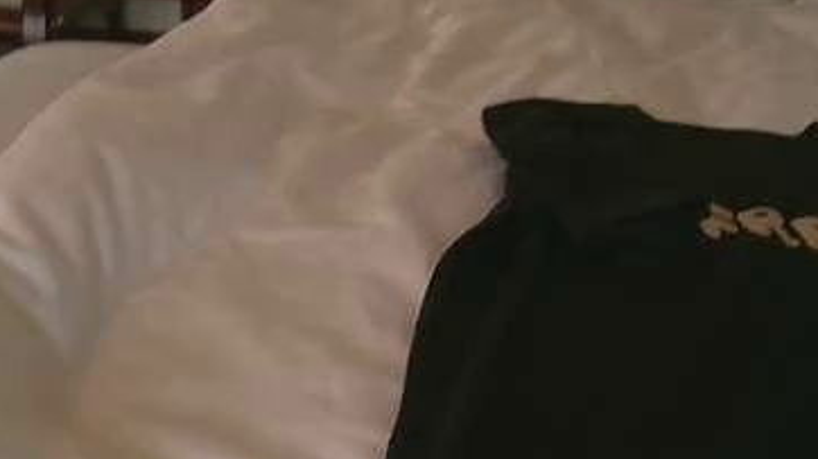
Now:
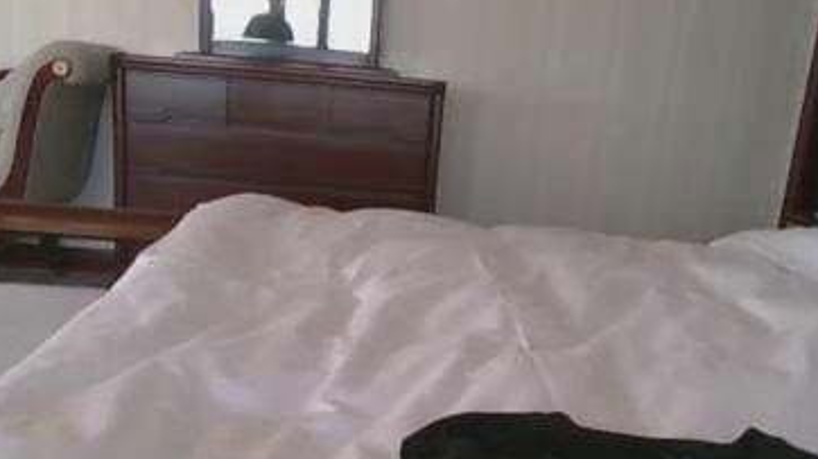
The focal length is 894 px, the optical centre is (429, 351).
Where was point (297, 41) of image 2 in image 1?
out of view
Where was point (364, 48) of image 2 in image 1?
out of view
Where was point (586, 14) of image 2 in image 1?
out of view
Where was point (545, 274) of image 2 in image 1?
[620, 15]
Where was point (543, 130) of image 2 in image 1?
out of view
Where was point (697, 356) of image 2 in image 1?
[769, 76]
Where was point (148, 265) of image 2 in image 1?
out of view
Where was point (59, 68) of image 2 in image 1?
out of view
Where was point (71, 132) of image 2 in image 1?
out of view
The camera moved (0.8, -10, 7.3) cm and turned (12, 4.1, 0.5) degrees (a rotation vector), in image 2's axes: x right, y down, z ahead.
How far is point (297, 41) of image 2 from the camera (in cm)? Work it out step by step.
In image 1: out of view, so can't triangulate
Depth ≈ 348.8 cm
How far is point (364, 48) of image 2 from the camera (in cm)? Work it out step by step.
In image 1: out of view, so can't triangulate
Depth ≈ 351.1 cm
